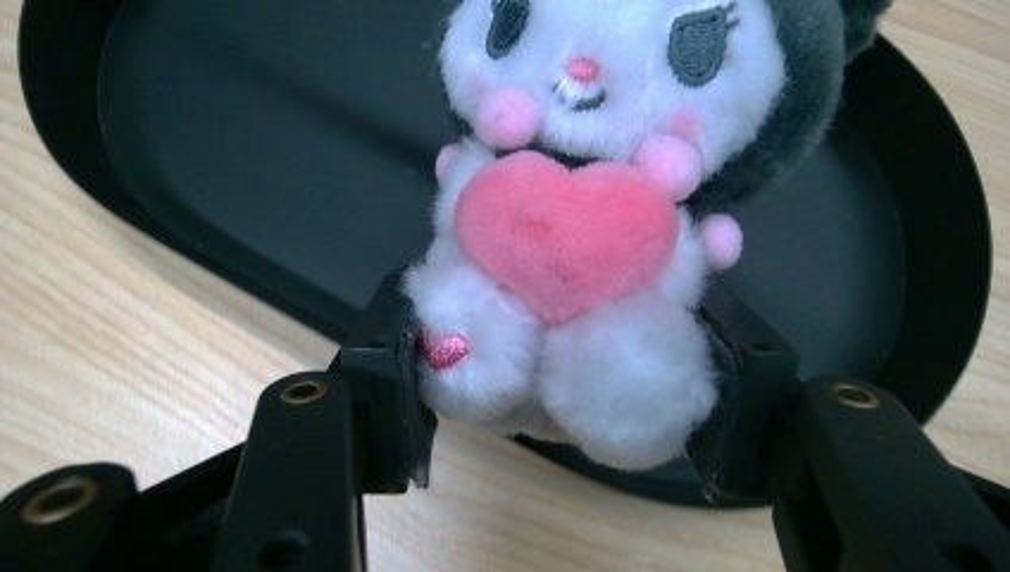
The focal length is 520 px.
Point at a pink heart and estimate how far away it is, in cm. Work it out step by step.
Location: (565, 232)
Edge pixels: (493, 162), (641, 286)
Span in the image = sqrt((641 - 493)^2 + (286 - 162)^2) = 193 px
True span ≈ 2.6 cm
Distance from the camera = focal length * true span / span in the image = 520 * 2.6 / 193 = 7.0 cm
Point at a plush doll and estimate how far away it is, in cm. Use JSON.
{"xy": [639, 106], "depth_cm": 6.8}
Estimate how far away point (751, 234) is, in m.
0.168
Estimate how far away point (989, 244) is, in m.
0.139
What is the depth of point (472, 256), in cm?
7.3
